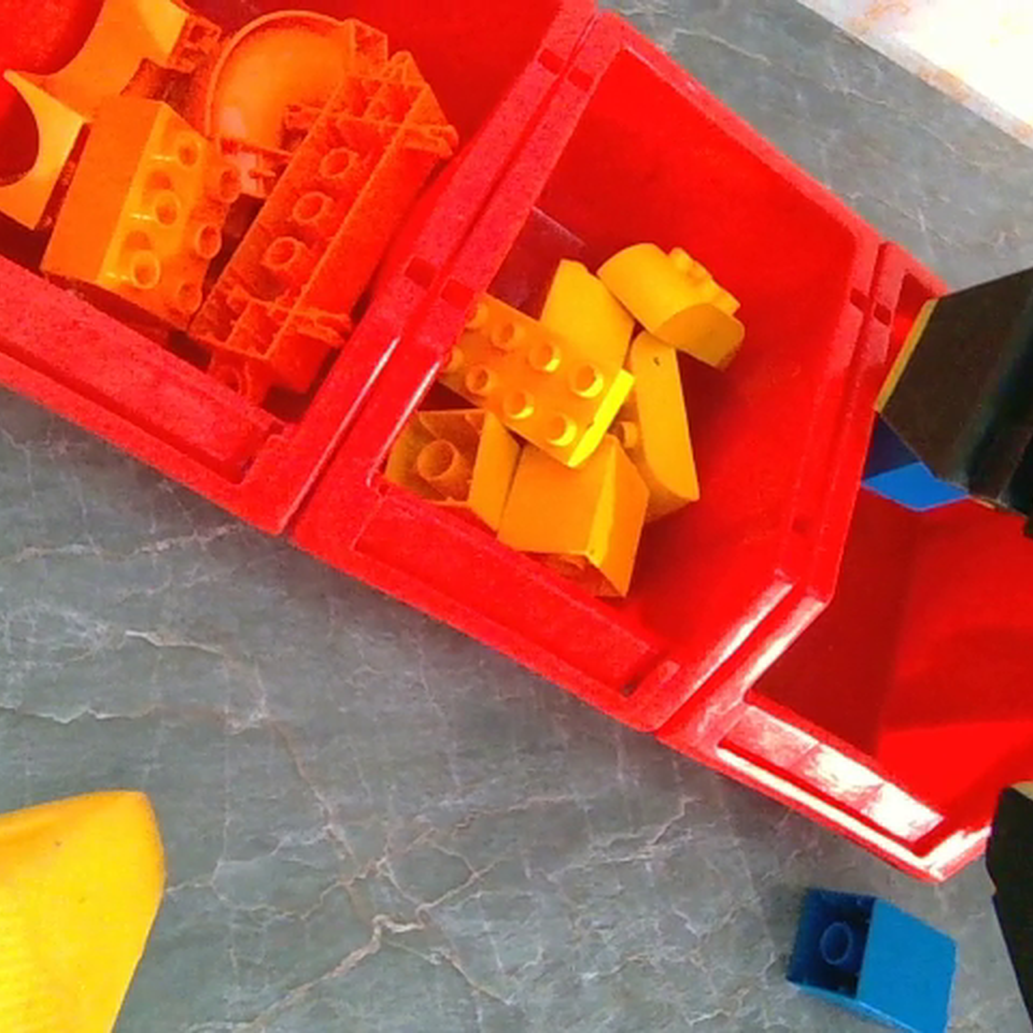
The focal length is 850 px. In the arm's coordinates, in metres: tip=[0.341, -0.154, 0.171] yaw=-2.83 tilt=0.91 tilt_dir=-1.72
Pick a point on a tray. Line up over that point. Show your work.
Tray: pixel (526, 588)
Where the gripper would land: (278, 823)
Error right in the image ≈ 0.051 m
Error up in the image ≈ 0.059 m
Image right, in the arm's axes = (cos(yaw), sin(yaw)) = (cos(-2.83), sin(-2.83)) = (-0.952, -0.307)
Image up, in the arm's axes = (-sin(yaw), cos(yaw)) = (0.307, -0.952)
Move = error right * image right + error up * image up = 0.051 * (-0.952, -0.307) + 0.059 * (0.307, -0.952) = (-0.030, -0.072) m
New position = tip + move = (0.341, -0.154) + (-0.030, -0.072) = (0.311, -0.226) m
Length of the move = sqrt((-0.030)^2 + (-0.072)^2) = 0.078 m
Lined up before the move (within 0.02 m)? 0.078 >= 0.02, so no
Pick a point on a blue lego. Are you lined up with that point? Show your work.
Blue lego: pixel (870, 958)
Where the gripper would land: (278, 823)
Error right in the image ≈ 0.176 m
Error up in the image ≈ -0.042 m
Image right, in the arm's axes = (cos(yaw), sin(yaw)) = (cos(-2.83), sin(-2.83)) = (-0.952, -0.307)
Image up, in the arm's axes = (-sin(yaw), cos(yaw)) = (0.307, -0.952)
Move = error right * image right + error up * image up = 0.176 * (-0.952, -0.307) + (-0.042) * (0.307, -0.952) = (-0.180, -0.014) m
New position = tip + move = (0.341, -0.154) + (-0.180, -0.014) = (0.161, -0.168) m
Length of the move = sqrt((-0.180)^2 + (-0.014)^2) = 0.181 m
Lined up (within 0.02 m)? 0.181 >= 0.02, so no
